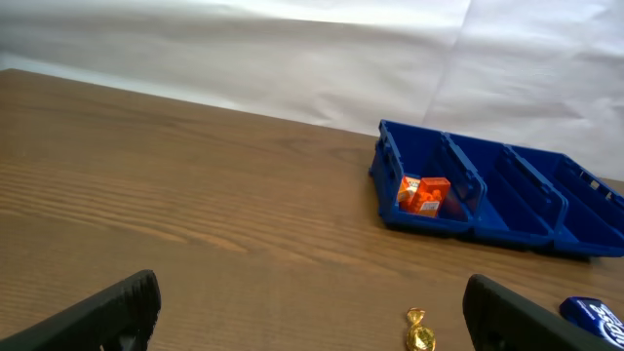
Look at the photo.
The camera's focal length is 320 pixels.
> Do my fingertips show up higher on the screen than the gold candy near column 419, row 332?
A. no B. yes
B
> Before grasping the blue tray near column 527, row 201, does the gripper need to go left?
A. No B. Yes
A
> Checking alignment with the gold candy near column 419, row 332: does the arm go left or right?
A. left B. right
B
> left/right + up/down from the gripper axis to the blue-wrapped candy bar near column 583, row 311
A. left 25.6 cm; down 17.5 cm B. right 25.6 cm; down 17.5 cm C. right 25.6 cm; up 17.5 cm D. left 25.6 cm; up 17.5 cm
B
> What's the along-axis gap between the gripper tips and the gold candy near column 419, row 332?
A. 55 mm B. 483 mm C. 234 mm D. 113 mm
D
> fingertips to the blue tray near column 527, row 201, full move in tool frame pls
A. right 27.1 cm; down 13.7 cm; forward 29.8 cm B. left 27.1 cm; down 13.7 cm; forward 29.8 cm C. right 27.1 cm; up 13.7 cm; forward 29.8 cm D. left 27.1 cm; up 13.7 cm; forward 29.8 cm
A
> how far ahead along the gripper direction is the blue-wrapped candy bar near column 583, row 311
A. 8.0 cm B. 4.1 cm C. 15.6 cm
C
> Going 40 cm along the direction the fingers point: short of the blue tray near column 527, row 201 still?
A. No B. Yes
A
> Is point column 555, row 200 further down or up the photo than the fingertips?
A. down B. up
B
